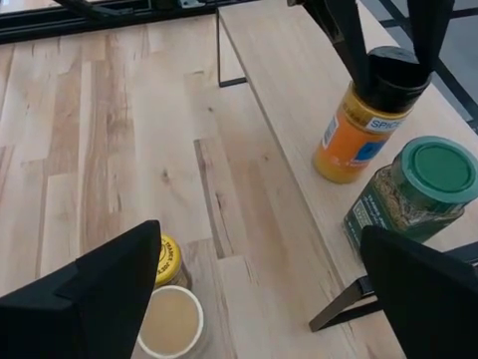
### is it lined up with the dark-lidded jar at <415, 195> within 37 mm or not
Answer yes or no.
no

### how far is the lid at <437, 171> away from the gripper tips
about 126 mm

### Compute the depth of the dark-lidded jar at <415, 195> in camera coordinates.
about 179 mm

